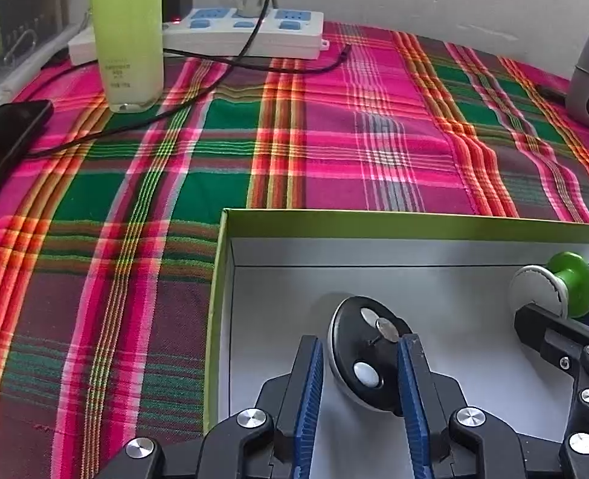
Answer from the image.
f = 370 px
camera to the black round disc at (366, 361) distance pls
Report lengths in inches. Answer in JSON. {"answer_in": 4.5}
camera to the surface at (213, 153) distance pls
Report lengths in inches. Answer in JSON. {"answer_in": 8.2}
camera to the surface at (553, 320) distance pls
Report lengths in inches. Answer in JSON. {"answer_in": 4.7}
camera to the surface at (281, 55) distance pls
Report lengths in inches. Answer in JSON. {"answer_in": 11.7}
